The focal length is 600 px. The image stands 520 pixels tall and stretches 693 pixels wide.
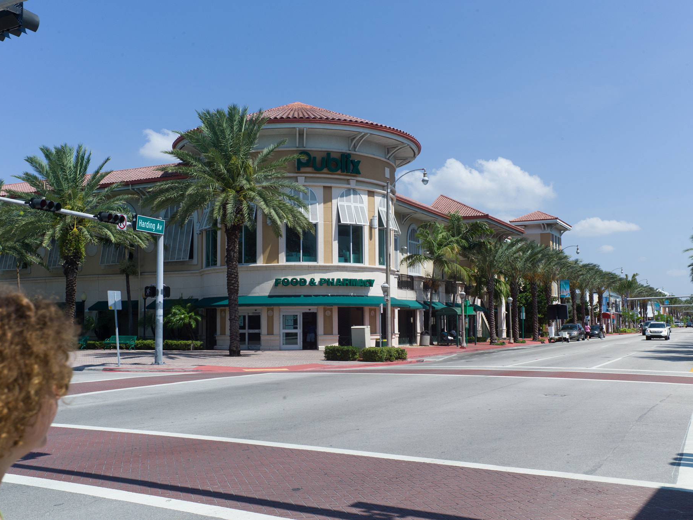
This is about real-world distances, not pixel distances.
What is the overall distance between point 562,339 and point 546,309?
12.7m

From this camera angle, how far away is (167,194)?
93.7 feet

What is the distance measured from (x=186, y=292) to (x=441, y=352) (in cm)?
1651

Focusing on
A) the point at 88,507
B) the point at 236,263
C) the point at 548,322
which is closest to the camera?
the point at 88,507

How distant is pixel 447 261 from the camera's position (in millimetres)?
42768

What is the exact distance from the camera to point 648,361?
25.2 m

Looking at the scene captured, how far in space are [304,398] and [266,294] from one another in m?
21.1

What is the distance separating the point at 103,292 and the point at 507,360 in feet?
93.5

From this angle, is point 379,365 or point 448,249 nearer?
point 379,365

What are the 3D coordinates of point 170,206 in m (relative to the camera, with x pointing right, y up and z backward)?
(-9.39, 2.87, -31.72)

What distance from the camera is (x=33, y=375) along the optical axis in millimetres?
1574

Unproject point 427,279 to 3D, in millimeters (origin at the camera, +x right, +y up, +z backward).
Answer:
(6208, -1457, -45966)

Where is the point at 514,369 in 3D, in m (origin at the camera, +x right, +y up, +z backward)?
(5.80, -3.80, -20.84)

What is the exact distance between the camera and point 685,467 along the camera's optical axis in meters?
7.04

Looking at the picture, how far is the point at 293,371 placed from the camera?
22.1m

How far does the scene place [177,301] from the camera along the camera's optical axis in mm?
36027

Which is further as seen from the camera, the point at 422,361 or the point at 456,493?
the point at 422,361

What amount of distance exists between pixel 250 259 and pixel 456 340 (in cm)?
1921

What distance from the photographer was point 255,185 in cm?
2880

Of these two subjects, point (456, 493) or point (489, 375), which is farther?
point (489, 375)

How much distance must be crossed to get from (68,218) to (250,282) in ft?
33.5

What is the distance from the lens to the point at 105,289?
136 ft

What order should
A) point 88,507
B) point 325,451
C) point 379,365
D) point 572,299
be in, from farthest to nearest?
point 572,299
point 379,365
point 325,451
point 88,507
